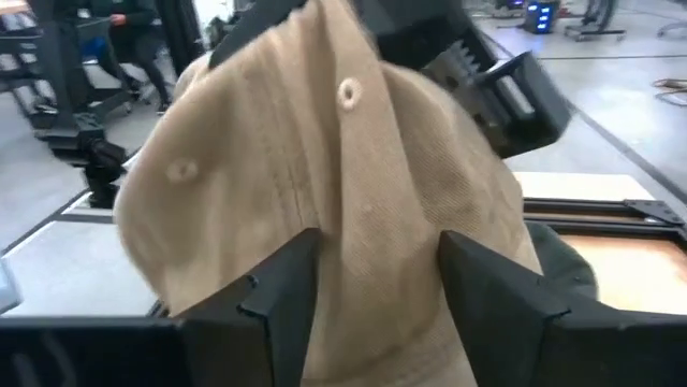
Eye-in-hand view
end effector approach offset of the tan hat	1.0 centimetres
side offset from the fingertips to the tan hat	left by 2.0 centimetres
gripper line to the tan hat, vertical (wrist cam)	up by 3.4 centimetres
